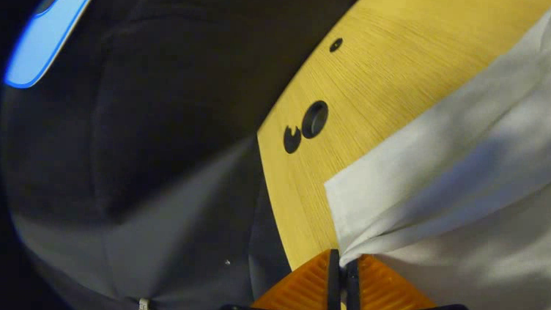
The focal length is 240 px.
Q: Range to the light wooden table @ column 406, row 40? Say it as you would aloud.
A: twenty centimetres
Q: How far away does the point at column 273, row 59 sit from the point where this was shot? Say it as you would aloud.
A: thirty-five centimetres
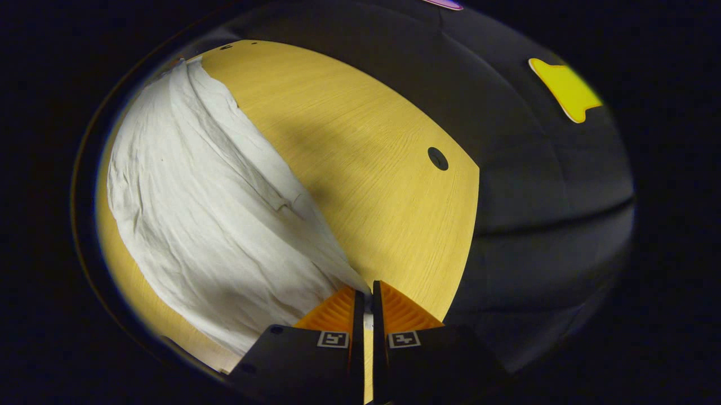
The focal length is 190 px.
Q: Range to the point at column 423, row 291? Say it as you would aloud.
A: nineteen centimetres
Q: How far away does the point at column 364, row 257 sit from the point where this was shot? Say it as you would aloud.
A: eighteen centimetres
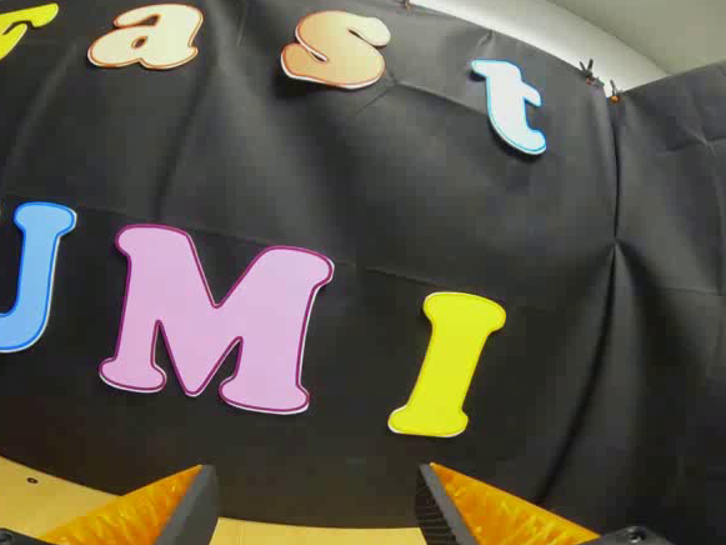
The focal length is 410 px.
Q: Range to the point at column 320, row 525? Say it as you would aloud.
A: seventy-one centimetres
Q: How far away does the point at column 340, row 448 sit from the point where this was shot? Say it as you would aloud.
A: seventy-one centimetres
